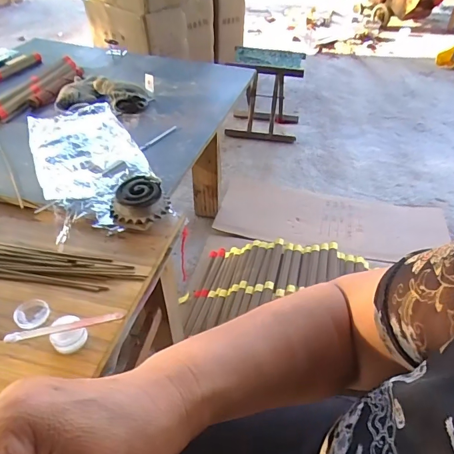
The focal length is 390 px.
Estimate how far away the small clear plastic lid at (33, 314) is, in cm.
47.5
